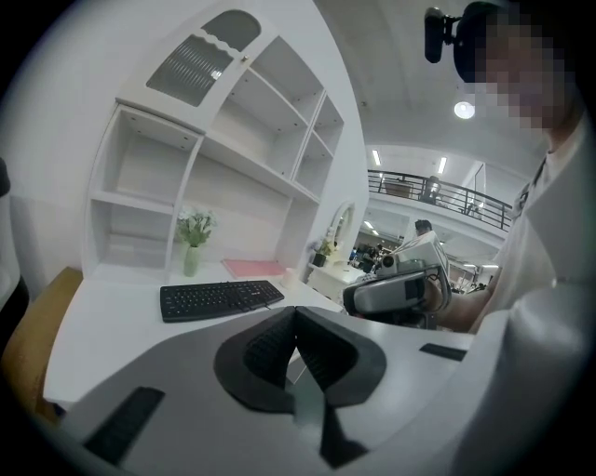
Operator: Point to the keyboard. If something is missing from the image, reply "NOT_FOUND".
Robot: x=220, y=298
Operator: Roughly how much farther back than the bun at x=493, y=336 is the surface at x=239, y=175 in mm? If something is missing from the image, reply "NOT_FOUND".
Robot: NOT_FOUND
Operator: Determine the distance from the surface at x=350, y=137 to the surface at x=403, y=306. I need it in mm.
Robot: about 1746 mm
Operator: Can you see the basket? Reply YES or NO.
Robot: NO
